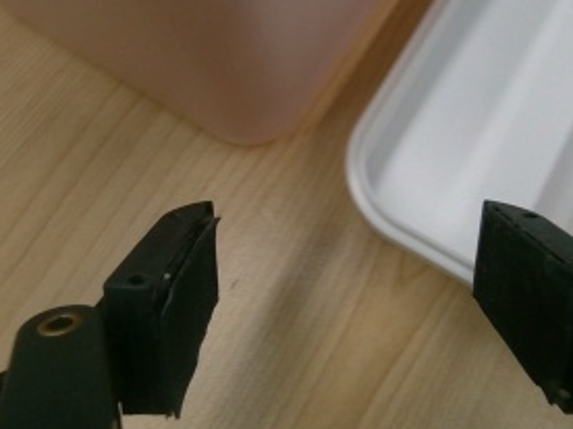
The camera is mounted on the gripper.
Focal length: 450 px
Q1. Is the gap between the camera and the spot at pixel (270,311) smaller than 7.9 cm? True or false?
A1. False.

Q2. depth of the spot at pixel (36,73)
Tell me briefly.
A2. Depth: 19 cm.

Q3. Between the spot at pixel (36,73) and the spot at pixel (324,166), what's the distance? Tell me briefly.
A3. Somewhere around 12 cm.

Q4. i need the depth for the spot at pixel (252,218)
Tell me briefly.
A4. Roughly 17 cm from the viewpoint.

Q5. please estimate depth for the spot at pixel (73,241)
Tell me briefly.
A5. Close to 17 cm.

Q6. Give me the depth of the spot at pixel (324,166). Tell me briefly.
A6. Around 17 cm.

